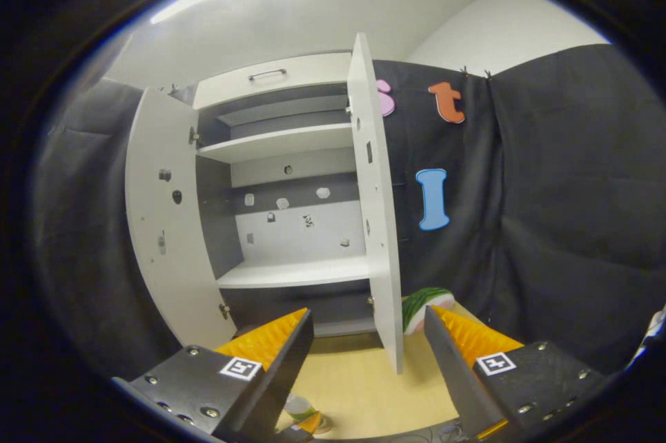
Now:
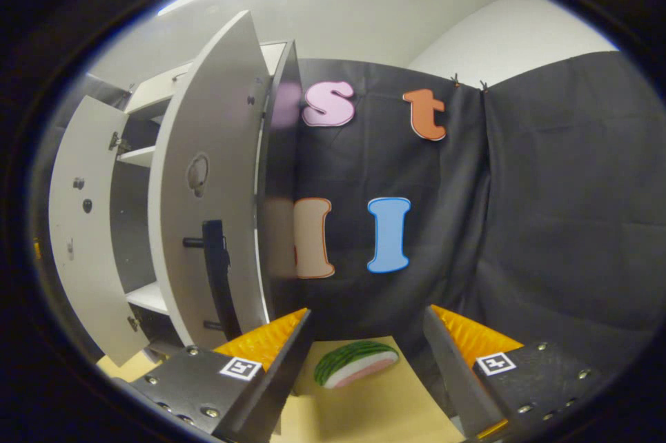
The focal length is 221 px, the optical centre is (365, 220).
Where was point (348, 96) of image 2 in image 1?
[387, 92]
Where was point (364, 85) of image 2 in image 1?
[397, 81]
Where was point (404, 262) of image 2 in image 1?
[446, 220]
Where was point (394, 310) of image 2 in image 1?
[442, 262]
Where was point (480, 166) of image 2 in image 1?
[494, 141]
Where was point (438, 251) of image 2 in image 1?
[471, 210]
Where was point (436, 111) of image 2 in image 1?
[455, 100]
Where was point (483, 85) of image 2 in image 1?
[487, 74]
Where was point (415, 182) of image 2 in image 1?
[447, 156]
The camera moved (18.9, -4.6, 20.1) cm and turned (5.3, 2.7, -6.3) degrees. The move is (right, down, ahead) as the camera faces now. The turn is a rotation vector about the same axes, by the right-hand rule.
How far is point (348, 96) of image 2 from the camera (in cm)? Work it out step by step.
Same point in image 1: (387, 92)
Lens distortion: too large to triangulate
Depth by eye ≈ 71.8 cm
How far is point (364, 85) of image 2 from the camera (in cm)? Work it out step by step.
Same point in image 1: (397, 81)
Lens distortion: too large to triangulate
Depth by eye ≈ 72.8 cm
